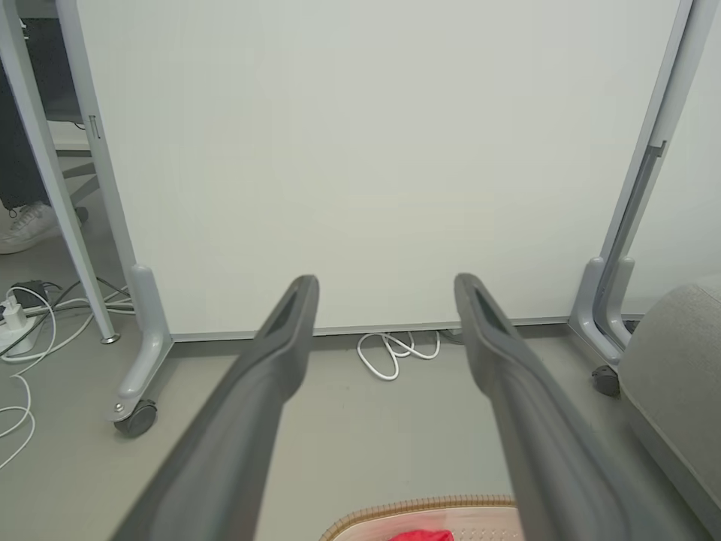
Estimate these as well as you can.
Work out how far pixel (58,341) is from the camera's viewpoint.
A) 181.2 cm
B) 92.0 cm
B
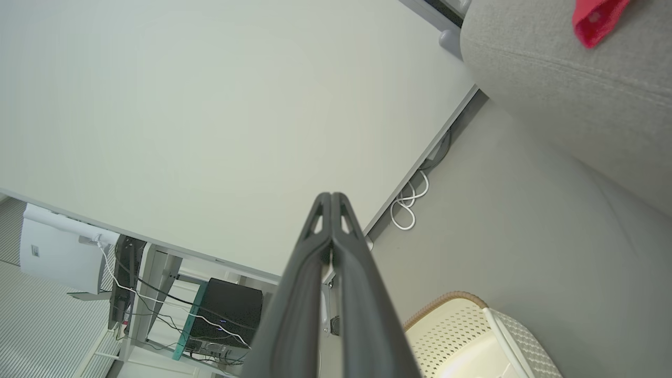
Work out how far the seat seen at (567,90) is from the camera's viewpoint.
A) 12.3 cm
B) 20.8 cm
B
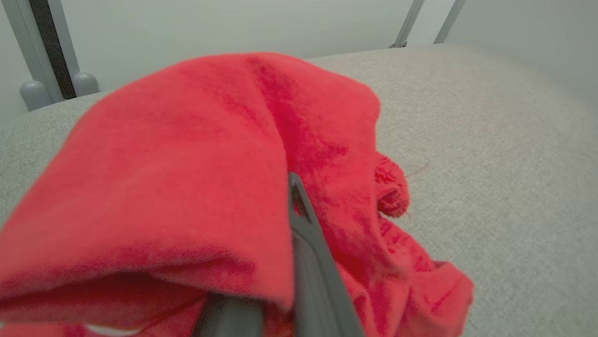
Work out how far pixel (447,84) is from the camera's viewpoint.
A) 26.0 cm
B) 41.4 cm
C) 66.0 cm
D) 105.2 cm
B
